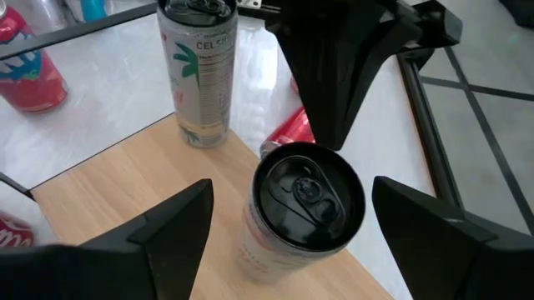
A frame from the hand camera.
Suppose the picture is spun 180°: on which side of the black-topped can seen at (304,207) does the red strawberry soda can seen at (17,237) land, left or right? Answer: right
Would the red-sided can seen at (32,82) need a longer hook than the dark lid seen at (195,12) to pull it in to the camera? Answer: yes
To make space for a caption beside the black-topped can seen at (304,207), away from the red strawberry soda can seen at (17,237), should the image be padded on the left or right edge? Answer: right
If the image were displayed upside down on a monitor, which of the red strawberry soda can seen at (17,237) or the red-sided can seen at (32,82) would a viewer see further up the screen? Answer: the red strawberry soda can
If a banner gradually covered the image from the bottom up, which of the black-topped can seen at (304,207) or the dark lid would be hidden first? Answer: the black-topped can
Suppose the image is cut down the middle and the two halves trade places. Would the red-sided can seen at (32,82) then sit in the left-hand half? Answer: no
